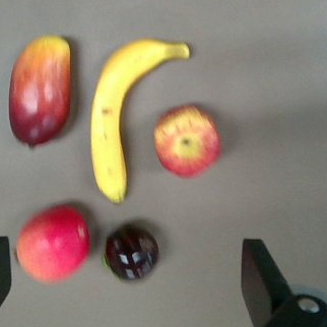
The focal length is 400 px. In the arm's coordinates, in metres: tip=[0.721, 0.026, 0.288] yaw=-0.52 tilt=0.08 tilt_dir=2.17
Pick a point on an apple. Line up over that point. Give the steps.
Apple: pixel (187, 141)
Where the gripper would land: (157, 158)
Gap right in the image ≈ 0.030 m
Gap up in the image ≈ 0.018 m
Image right, in the arm's axes = (cos(yaw), sin(yaw)) = (cos(-0.52), sin(-0.52)) = (0.868, -0.497)
Image up, in the arm's axes = (-sin(yaw), cos(yaw)) = (0.497, 0.868)
Move = gap right · image right + gap up · image up = 0.030 · (0.868, -0.497) + 0.018 · (0.497, 0.868) = (0.035, 0.001) m
Target = tip + move = (0.721, 0.026) + (0.035, 0.001) = (0.756, 0.027) m
Length of the move = √(0.035² + 0.001²) = 0.035 m
Already lined up (within 0.02 m)? 0.035 ≥ 0.02, so no
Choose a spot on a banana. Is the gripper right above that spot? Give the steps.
Banana: pixel (108, 110)
Where the gripper would land: (157, 158)
Gap right in the image ≈ -0.051 m
Gap up in the image ≈ 0.049 m
Image right, in the arm's axes = (cos(yaw), sin(yaw)) = (cos(-0.52), sin(-0.52)) = (0.868, -0.497)
Image up, in the arm's axes = (-sin(yaw), cos(yaw)) = (0.497, 0.868)
Move = gap right · image right + gap up · image up = -0.051 · (0.868, -0.497) + 0.049 · (0.497, 0.868) = (-0.020, 0.068) m
Target = tip + move = (0.721, 0.026) + (-0.020, 0.068) = (0.701, 0.094) m
Length of the move = √((-0.020)² + 0.068²) = 0.071 m
Lined up (within 0.02 m)? 0.071 ≥ 0.02, so no
